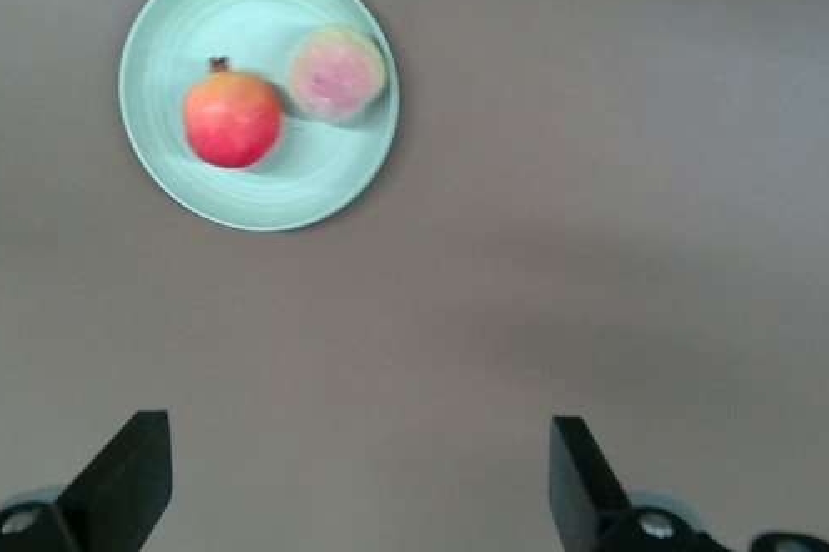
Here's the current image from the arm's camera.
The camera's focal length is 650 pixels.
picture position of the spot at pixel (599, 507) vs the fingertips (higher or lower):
lower
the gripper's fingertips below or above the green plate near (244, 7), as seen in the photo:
below
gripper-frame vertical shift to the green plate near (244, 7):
up 171 millimetres
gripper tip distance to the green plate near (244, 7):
448 millimetres
